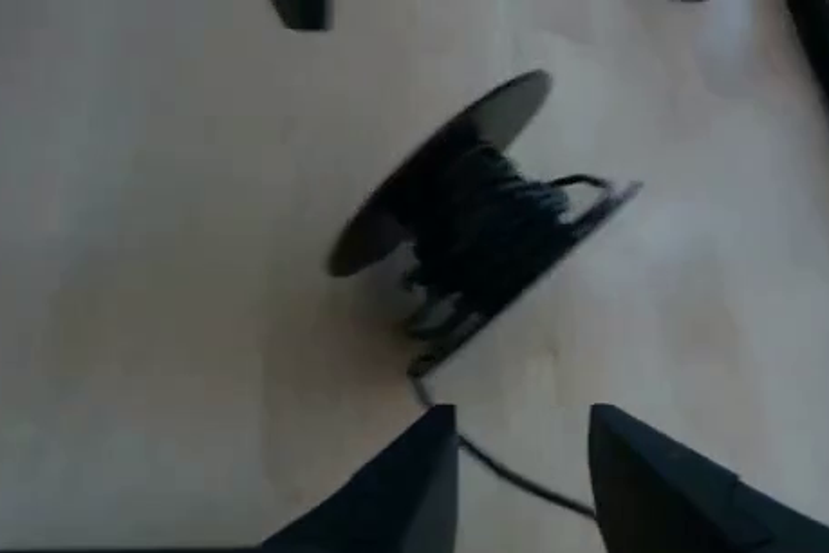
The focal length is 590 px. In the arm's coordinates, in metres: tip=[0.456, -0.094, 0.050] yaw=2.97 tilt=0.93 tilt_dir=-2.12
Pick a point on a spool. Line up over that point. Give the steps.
Spool: at (465, 196)
Going straight down, the gripper lands at: (430, 479)
Gap right in the picture ≈ -0.012 m, ignoring height (the point only appears right of the landing spot because of the viewpoint)
Gap up in the picture ≈ 0.052 m
Picture right, in the arm's axes = (cos(yaw), sin(yaw)) = (cos(2.97), sin(2.97)) = (-0.985, 0.171)
Picture up, in the arm's axes = (-sin(yaw), cos(yaw)) = (-0.171, -0.985)
Move = gap right × picture right + gap up × picture up = -0.012 × (-0.985, 0.171) + 0.052 × (-0.171, -0.985) = (0.003, -0.053) m
Target = tip + move = (0.456, -0.094) + (0.003, -0.053) = (0.459, -0.147) m
Length of the move = √(0.003² + (-0.053)²) = 0.053 m
Lined up to begin with (within 0.02 m)? 0.053 ≥ 0.02, so no
